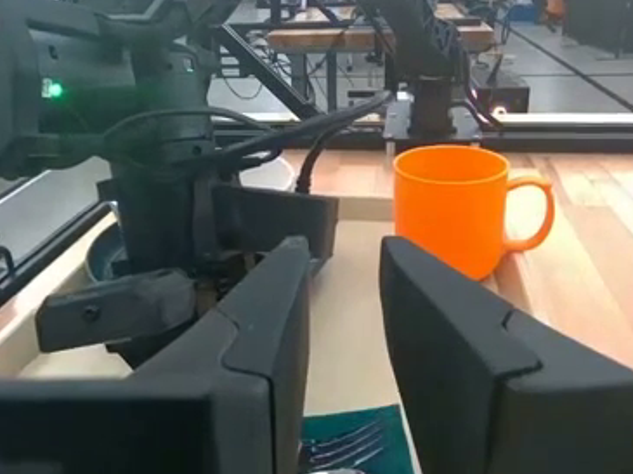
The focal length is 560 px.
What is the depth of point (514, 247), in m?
0.444
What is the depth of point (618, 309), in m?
0.399
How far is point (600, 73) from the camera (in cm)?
475.8
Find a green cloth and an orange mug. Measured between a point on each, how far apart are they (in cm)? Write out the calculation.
Green cloth: at (389, 460), depth ≈ 27.7 cm
Orange mug: at (439, 184), depth ≈ 39.8 cm
Gap across the image ≈ 14.6 cm
Depth gap = 39.8 − 27.7 = 12.1 cm
Distance = √(gap across the image² + depth gap²) = √(14.6² + 12.1²) = 19.0 cm
